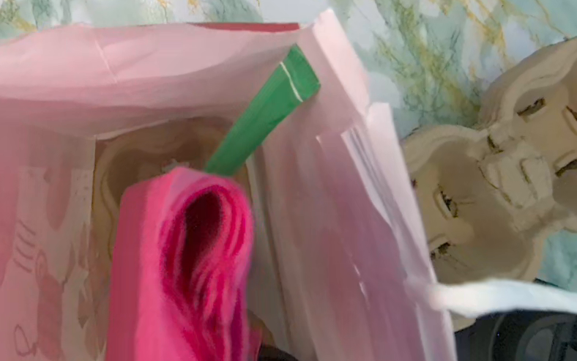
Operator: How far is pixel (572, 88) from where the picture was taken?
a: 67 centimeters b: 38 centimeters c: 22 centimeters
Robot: b
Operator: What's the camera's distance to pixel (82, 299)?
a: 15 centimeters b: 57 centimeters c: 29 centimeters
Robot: c
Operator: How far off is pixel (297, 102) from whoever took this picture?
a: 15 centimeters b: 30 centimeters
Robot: a
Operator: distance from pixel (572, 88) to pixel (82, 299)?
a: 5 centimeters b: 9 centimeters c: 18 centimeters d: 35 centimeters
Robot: d
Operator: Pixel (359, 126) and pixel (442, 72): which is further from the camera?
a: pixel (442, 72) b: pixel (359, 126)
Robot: a
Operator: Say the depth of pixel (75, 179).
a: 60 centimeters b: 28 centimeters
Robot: b
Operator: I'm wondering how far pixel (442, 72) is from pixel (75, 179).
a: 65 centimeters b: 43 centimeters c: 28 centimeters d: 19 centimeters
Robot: c
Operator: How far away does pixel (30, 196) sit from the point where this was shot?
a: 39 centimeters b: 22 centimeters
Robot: b
